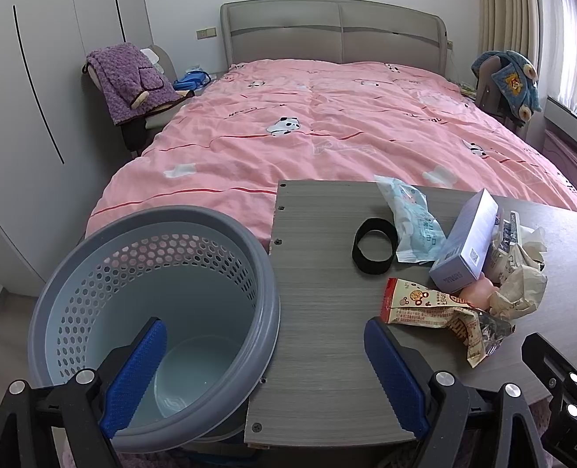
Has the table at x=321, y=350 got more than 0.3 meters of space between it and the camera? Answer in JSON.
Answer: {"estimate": false}
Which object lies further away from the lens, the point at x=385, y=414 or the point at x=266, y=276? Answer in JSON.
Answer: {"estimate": "point at x=266, y=276"}
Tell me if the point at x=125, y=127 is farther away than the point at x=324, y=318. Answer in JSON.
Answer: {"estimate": true}
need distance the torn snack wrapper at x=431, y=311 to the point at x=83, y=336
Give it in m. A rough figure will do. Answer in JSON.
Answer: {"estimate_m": 0.38}
